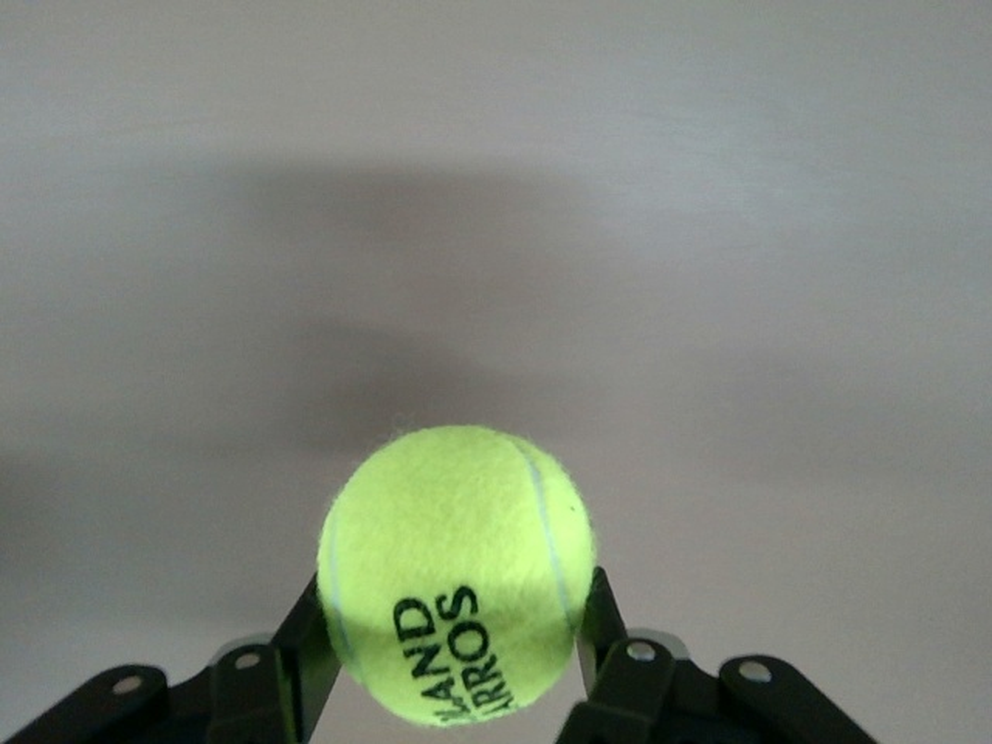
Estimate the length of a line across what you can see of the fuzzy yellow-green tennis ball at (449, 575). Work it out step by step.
Real size ≈ 5.8 cm
Opposite edges: (322, 539), (581, 612)
Size in pixels = √((581 − 322)² + (612 − 539)²) = 269 px
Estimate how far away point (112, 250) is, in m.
0.277
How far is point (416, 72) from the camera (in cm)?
24.9
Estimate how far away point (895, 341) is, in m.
0.275
